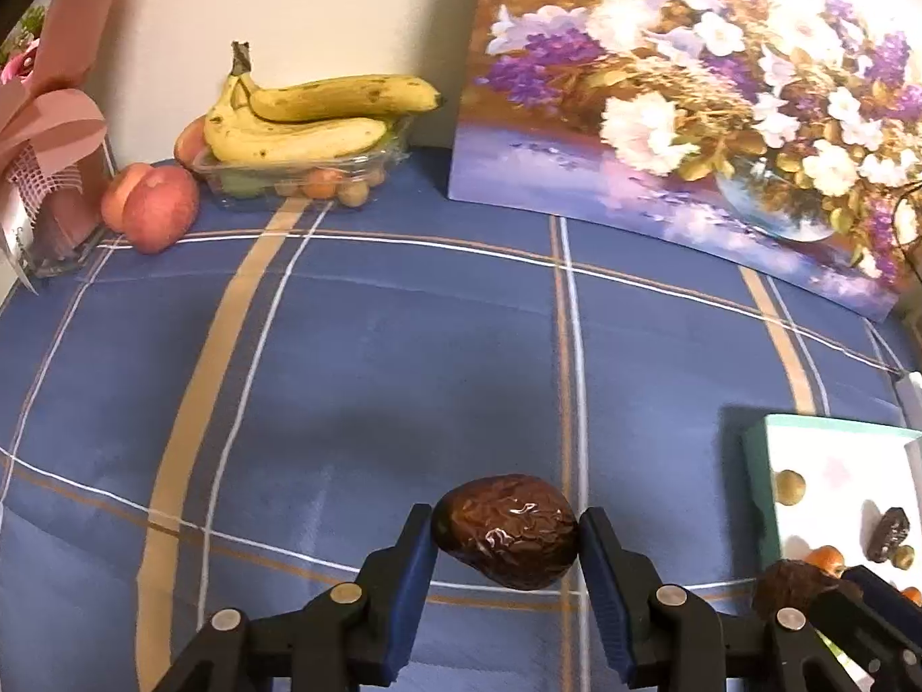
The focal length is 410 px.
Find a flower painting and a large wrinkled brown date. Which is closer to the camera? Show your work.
Flower painting: at (681, 88), depth ≈ 23.2 cm
Large wrinkled brown date: at (509, 526), depth ≈ 10.2 cm
Compare the depths: 10.2 < 23.2
Closer to the camera: large wrinkled brown date
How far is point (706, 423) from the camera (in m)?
0.25
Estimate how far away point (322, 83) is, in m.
0.24
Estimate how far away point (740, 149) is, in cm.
26.5
